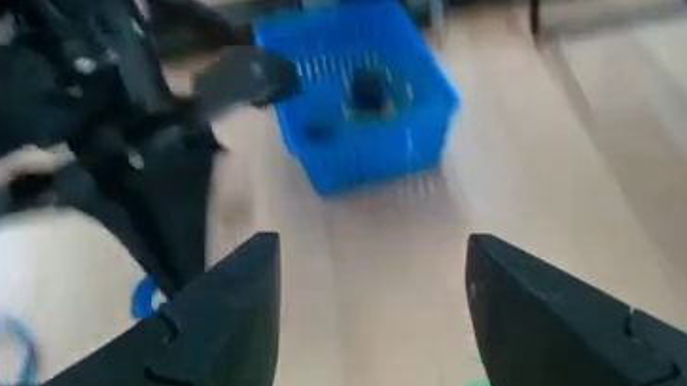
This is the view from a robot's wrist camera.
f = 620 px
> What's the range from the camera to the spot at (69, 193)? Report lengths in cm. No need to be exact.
approximately 29cm
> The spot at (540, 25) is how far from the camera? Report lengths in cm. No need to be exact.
approximately 52cm
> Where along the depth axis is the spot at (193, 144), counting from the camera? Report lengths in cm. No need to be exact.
approximately 29cm
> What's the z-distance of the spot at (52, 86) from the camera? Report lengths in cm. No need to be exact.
approximately 24cm
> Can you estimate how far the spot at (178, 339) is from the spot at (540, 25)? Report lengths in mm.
approximately 514mm
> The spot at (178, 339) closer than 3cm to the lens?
no
